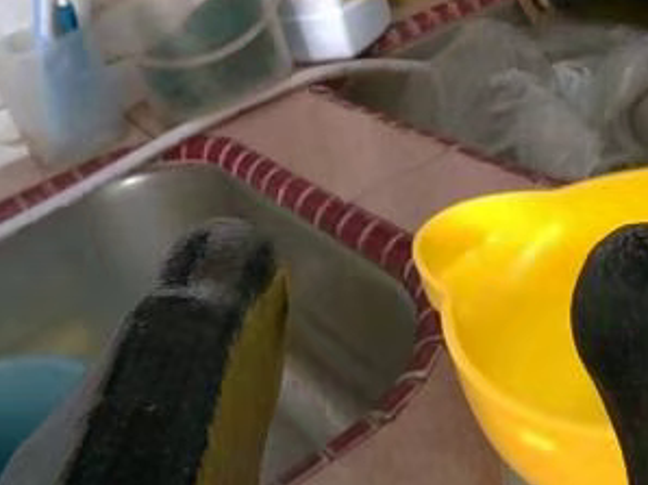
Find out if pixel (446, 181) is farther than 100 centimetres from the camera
no
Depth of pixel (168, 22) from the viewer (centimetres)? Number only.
52.0
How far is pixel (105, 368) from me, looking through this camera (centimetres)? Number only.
7.1
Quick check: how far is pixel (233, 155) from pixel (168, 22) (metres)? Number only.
0.088
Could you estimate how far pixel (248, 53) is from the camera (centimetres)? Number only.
54.0
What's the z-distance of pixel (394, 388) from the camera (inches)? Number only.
11.9
